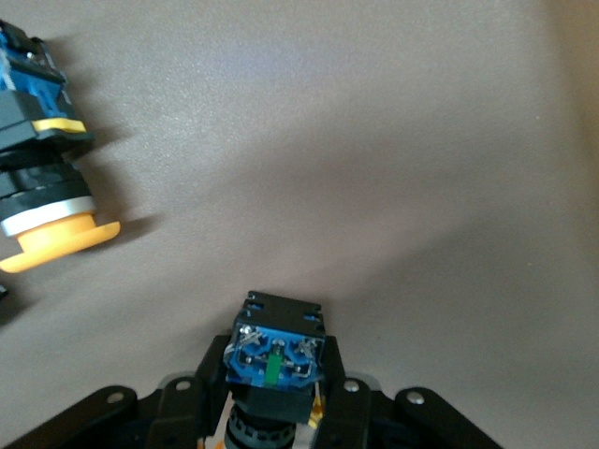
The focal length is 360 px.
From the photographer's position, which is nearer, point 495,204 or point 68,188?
point 68,188

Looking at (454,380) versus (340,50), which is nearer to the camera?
(340,50)

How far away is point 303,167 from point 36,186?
9.3cm

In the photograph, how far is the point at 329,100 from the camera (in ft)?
0.46

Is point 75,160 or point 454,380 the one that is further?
point 454,380

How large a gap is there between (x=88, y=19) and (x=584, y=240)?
216 millimetres

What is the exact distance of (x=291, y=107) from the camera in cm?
13.9

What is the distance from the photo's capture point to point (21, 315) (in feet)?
0.52

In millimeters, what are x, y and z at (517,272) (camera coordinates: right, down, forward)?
(93, 20, 155)

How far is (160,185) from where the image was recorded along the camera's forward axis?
5.74 inches

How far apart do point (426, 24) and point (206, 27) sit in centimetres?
8.2

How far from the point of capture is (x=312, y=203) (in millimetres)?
148

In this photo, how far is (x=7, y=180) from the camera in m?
0.12

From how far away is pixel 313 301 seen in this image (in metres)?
0.16

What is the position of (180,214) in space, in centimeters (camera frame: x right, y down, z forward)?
(-5.0, -0.5, 14.8)

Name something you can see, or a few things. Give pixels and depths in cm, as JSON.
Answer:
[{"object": "yellow button", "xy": [273, 359], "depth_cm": 12.6}]

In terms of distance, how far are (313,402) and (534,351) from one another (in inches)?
4.29

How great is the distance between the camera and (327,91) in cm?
13.8
